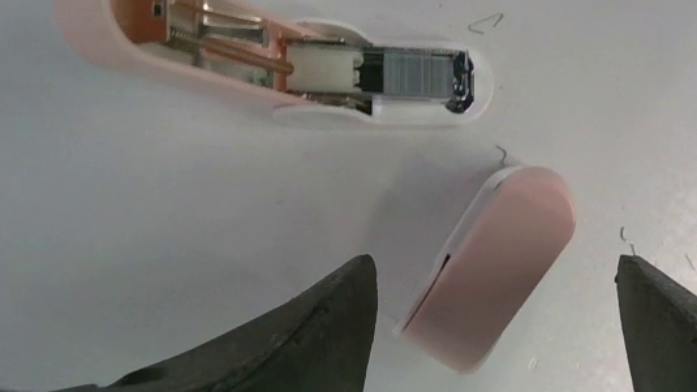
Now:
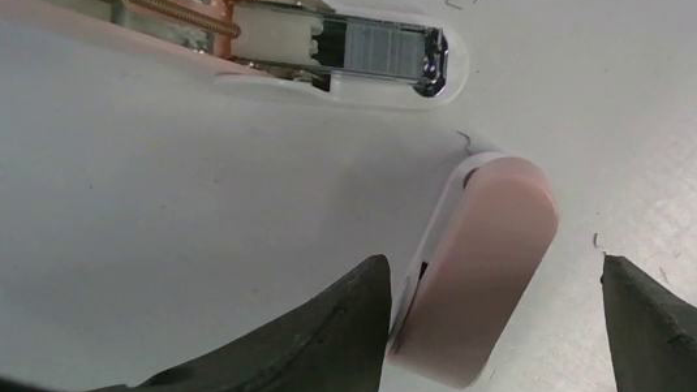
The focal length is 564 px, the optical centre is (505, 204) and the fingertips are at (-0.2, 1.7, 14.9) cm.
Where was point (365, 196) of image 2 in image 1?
[402, 207]
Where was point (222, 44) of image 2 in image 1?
[279, 80]
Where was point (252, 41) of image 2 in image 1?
[303, 75]
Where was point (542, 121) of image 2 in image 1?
[564, 128]
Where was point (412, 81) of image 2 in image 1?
[444, 100]
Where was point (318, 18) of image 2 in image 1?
[358, 52]
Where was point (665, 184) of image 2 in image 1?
[683, 176]
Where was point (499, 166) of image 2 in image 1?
[521, 174]
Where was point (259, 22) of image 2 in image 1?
[309, 59]
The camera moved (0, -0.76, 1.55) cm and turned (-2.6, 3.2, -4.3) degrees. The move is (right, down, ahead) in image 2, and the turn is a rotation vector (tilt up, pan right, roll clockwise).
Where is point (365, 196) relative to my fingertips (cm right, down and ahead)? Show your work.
Same point in image 1: (402, 207)
Lens distortion: small
Corrected for the turn = (402, 207) rotated by (2.6, -3.2, 4.3) degrees = (370, 172)
Shift in y = 172 - 196 = -24 px
Pixels from centre = 172 - 204 = -32 px
Depth = (focal length × move down - pixels from centre × move ahead) / shift = (564 × (-0.76) - (-32) × 1.55) / (-24) = (-428.64 - (-49.6)) / (-24) = -379.04 / (-24) = 15.8 cm
Right of the camera = (x - centre x) × depth / focal length = (365 - 505) × 15.8 / 564 = -3.9 cm
Down from the camera = (y - centre y) × depth / focal length = (196 - 204) × 15.8 / 564 = -0.2 cm
Offset = (right, down, depth) - fingertips = (-3.9, -0.2, 15.8) - (-0.2, 1.7, 14.9) = (-3.7, -1.9, 0.9) cm
Would closing now pinch that exact spot? no
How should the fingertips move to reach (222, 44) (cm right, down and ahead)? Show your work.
Same point in image 1: (279, 80)
Lens distortion: small
Corrected for the turn = (279, 80) rotated by (2.6, -3.2, 4.3) degrees = (250, 31)
Shift in x = 250 - 222 = 28 px
Pixels from centre = 250 - 505 = -255 px
Depth = (focal length × move right - pixels from centre × move ahead) / shift = (564 × 0 - (-255) × 1.55) / 28 = (0 - (-395.25)) / 28 = 395.25 / 28 = 14.1 cm
Right of the camera = (x - centre x) × depth / focal length = (222 - 505) × 14.1 / 564 = -7.1 cm
Down from the camera = (y - centre y) × depth / focal length = (44 - 204) × 14.1 / 564 = -4.0 cm
Offset = (right, down, depth) - fingertips = (-7.1, -4.0, 14.1) - (-0.2, 1.7, 14.9) = (-6.9, -5.7, -0.8) cm
Would closing now pinch that exact spot? no
